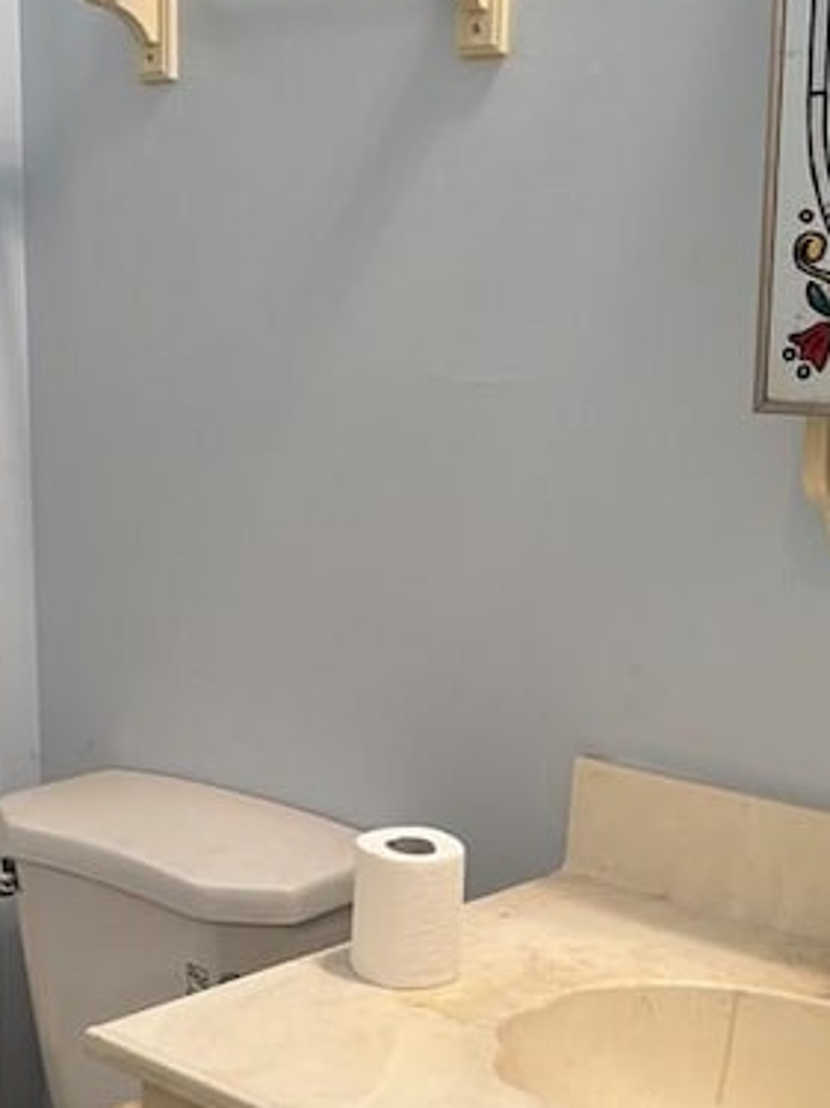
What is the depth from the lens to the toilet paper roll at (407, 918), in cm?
128.6
